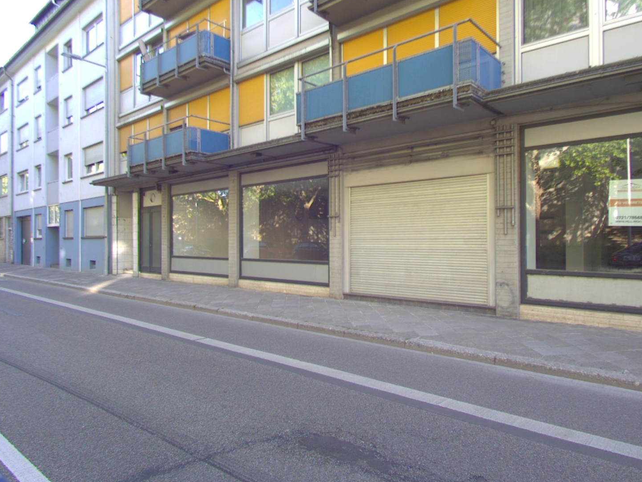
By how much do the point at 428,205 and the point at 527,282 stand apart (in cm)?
235

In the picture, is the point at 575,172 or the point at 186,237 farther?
the point at 186,237

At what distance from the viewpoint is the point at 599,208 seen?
13.5 meters

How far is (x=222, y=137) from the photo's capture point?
13.1 meters

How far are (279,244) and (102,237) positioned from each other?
7.92 m

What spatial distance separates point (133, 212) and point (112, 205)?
75.2 inches

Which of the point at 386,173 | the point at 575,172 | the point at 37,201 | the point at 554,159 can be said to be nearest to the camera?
the point at 554,159

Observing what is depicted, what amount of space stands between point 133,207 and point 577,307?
1553cm

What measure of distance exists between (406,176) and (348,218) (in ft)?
5.90

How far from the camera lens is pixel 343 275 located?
10483mm

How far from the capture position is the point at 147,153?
45.2 feet

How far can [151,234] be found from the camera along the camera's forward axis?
16555 millimetres

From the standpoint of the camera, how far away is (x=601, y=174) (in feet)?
42.3

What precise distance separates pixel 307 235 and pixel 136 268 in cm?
772

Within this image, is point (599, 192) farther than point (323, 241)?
No

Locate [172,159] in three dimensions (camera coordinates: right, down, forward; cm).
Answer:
(-432, -231, 1284)

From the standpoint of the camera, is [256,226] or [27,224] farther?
[27,224]

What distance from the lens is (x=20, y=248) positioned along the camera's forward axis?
28.8 metres

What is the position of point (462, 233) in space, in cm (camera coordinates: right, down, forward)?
(275, -13, 857)

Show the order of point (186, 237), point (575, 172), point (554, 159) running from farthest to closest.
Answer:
point (186, 237) > point (575, 172) > point (554, 159)

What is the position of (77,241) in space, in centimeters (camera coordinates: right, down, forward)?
(-1171, 4, 2131)

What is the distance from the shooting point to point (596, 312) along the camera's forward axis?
7080 millimetres

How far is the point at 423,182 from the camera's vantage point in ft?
30.0
